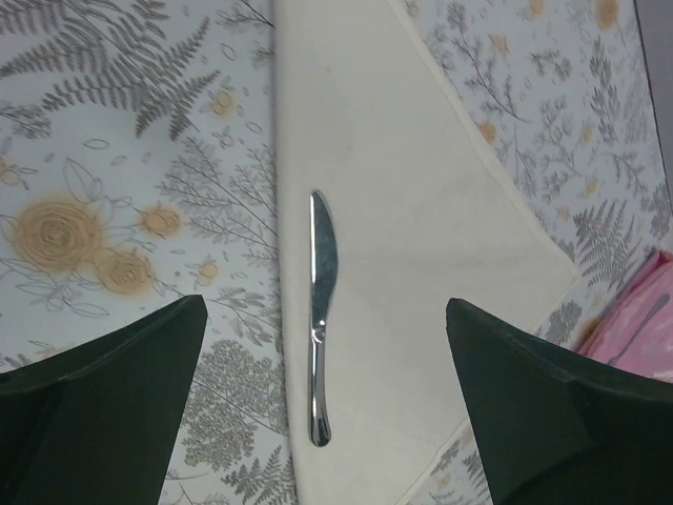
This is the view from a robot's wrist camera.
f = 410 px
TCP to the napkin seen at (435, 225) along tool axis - 6.3 inches
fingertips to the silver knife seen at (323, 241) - 6.2 inches
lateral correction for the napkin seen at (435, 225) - 3.6 inches right
